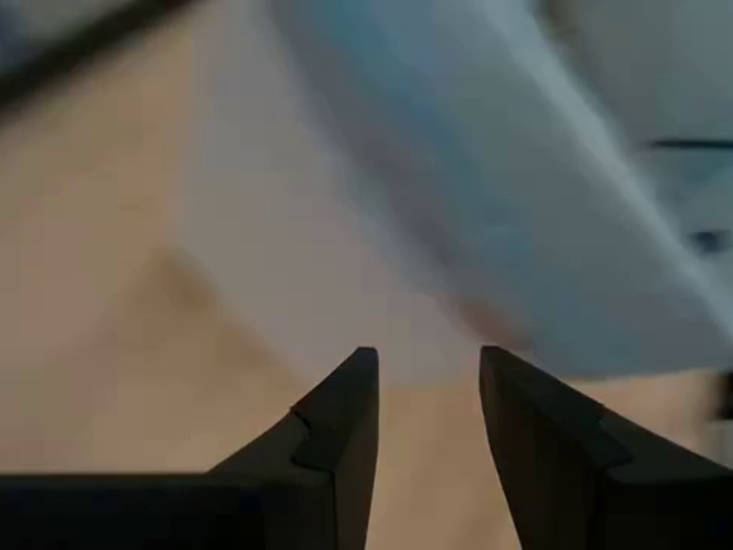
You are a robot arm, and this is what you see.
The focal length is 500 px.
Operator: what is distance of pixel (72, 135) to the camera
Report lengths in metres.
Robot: 0.341 m
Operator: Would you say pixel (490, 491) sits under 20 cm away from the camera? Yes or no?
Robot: no
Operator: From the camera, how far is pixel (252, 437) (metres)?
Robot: 0.338 m
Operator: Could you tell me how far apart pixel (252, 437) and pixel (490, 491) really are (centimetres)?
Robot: 21.2 cm
